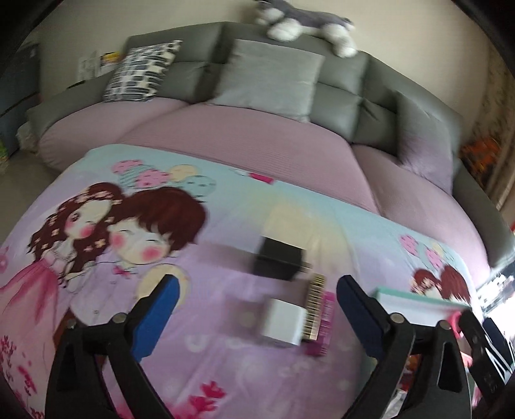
Q: narrower than 100 millimetres, the black charger at pixel (279, 261)? Answer in JSON.
A: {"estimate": true}
Q: please estimate depth for the black charger at pixel (279, 261)
I need it in millimetres. Answer in JSON.
A: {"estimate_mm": 207}
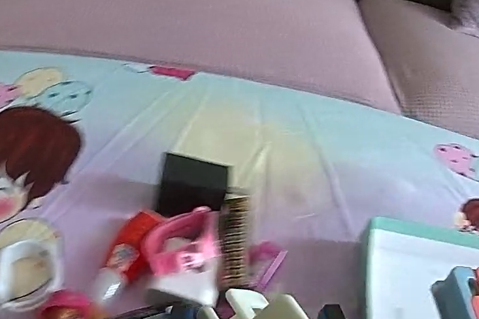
Q: narrower than 80 millimetres, the black box? Answer in JSON.
A: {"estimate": true}
Q: please estimate depth for the red tube
I need it in millimetres. Answer in JSON.
A: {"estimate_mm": 258}
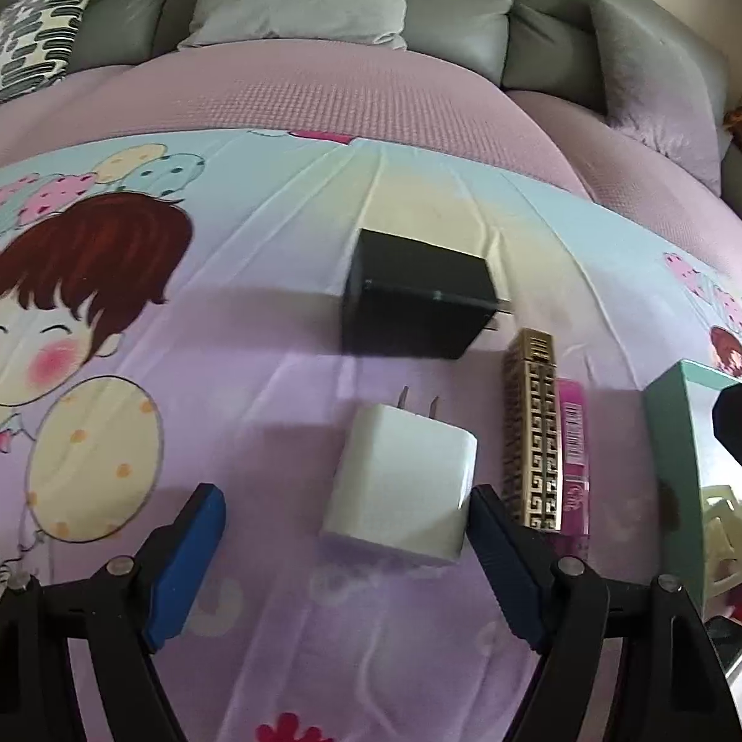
Q: narrower than 80 millimetres, the white charger at pixel (401, 481)? Answer in JSON.
A: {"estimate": true}
Q: please estimate depth for the black charger at pixel (418, 295)
I need it in millimetres. Answer in JSON.
A: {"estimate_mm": 119}
